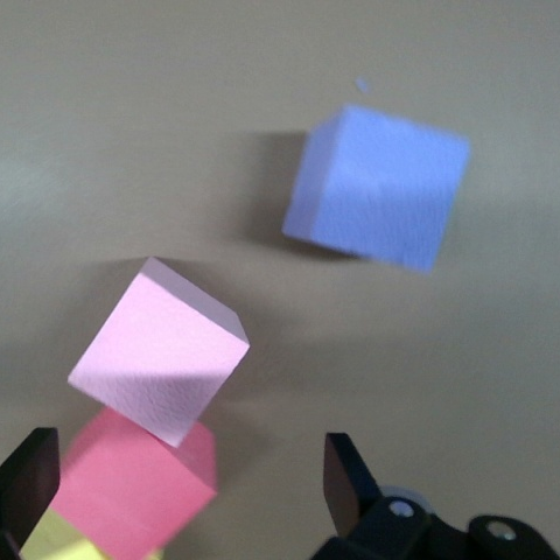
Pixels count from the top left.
Suppose the robot picks up the yellow block @ column 55, row 539, then the pink block @ column 168, row 344. Which way does its hand move between the picks, right or left?
=> right
Viewed upside down, would the pink block @ column 168, row 344 look lower in the photo than the yellow block @ column 55, row 539?
=> yes
Suppose an object were set at the exact midpoint of the pink block @ column 168, row 344 and the yellow block @ column 55, row 539. Would it show up right of the pink block @ column 168, row 344 in the image?
=> no
If you convert top-origin pixel y to y-up coordinates using y' = height - y, which has the larger y', the yellow block @ column 55, row 539 or the pink block @ column 168, row 344?
=> the pink block
